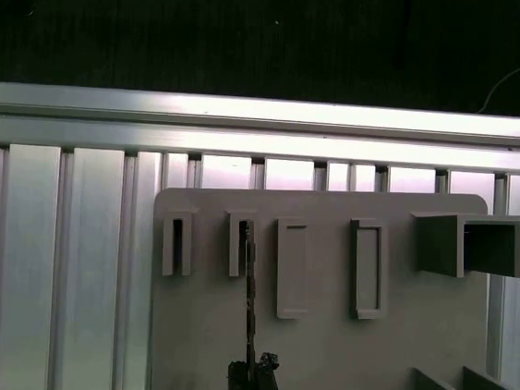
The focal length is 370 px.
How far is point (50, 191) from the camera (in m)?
0.223
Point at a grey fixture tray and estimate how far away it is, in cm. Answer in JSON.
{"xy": [381, 334], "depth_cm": 22.5}
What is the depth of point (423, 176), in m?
0.233
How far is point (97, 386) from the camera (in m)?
0.225
